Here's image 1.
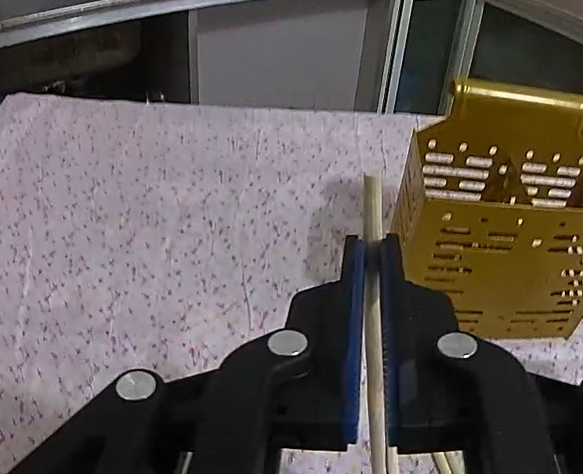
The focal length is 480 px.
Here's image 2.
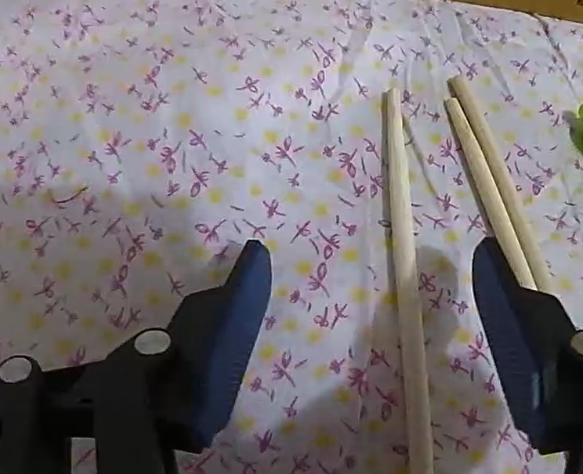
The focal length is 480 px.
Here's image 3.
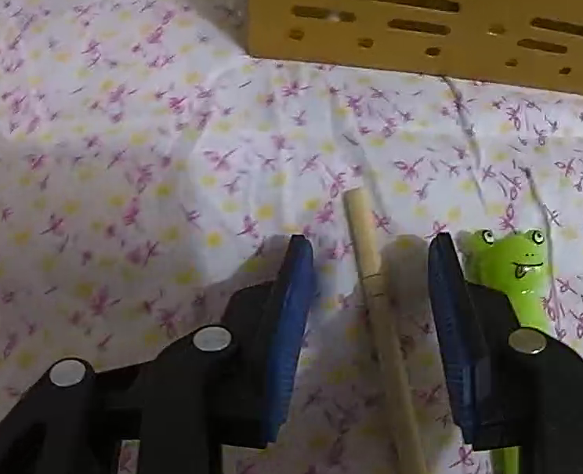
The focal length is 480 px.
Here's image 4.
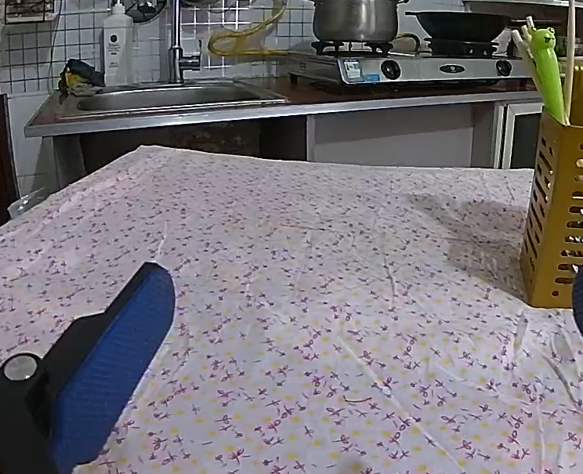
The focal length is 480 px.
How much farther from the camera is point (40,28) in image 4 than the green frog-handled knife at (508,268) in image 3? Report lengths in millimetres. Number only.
1108
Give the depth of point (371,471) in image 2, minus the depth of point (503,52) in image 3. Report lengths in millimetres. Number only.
-25
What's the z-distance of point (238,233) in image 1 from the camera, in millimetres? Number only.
408
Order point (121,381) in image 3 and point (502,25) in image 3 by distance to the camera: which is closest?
point (121,381) in image 3
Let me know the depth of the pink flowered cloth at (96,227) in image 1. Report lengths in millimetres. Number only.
397
